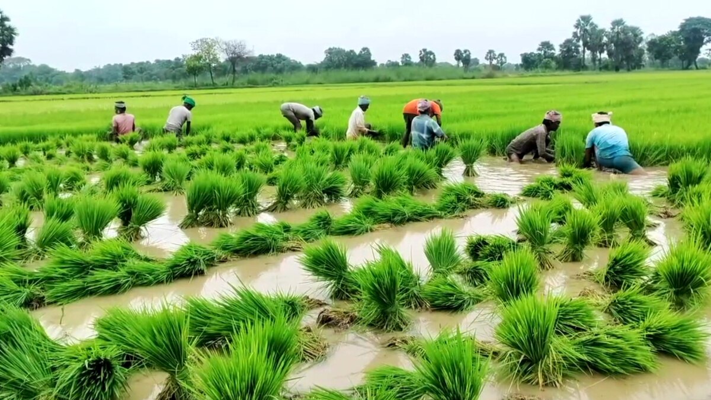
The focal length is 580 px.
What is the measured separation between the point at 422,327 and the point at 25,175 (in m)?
4.49

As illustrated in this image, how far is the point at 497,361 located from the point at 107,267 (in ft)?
7.63

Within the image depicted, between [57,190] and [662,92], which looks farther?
[662,92]

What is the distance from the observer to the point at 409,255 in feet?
12.4

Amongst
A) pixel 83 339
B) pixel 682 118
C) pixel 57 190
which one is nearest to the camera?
pixel 83 339

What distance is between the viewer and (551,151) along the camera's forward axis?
7.60m

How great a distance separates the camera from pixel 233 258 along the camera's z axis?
149 inches

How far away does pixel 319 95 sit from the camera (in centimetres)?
2214

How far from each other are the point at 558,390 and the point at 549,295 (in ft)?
1.24

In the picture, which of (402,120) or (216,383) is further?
(402,120)

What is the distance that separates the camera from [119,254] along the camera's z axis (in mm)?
3484

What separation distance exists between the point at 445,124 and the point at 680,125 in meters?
3.58

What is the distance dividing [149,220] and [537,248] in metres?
2.79

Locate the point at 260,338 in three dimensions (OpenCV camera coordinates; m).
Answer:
(-0.32, 0.47, 1.96)

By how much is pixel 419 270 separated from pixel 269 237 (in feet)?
3.82

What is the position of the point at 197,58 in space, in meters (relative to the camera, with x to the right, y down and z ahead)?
(-12.85, -11.48, 46.69)

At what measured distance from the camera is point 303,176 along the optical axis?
529cm

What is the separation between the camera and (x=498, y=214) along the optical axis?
4.82 meters

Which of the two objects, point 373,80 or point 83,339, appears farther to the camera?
point 373,80

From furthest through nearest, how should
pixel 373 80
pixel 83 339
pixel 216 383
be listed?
pixel 373 80
pixel 83 339
pixel 216 383

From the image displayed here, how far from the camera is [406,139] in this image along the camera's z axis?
27.9 ft

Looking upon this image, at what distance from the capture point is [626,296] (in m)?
2.65

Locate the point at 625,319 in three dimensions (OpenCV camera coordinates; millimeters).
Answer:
(1197, 527, 2547)
